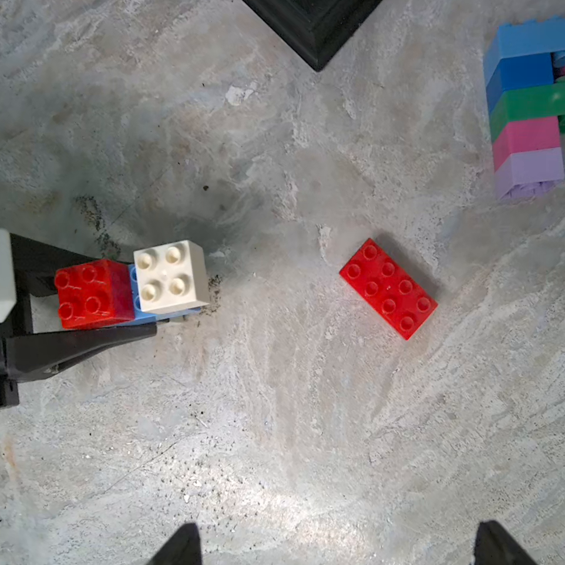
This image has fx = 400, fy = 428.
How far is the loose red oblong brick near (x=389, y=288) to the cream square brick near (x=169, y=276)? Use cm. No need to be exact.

14

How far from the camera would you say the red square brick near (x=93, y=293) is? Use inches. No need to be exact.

9

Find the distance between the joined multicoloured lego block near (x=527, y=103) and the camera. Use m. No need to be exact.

0.25

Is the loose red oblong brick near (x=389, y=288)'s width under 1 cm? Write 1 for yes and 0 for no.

0

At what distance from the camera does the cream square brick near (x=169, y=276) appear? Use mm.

230

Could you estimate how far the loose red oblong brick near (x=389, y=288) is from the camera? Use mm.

265

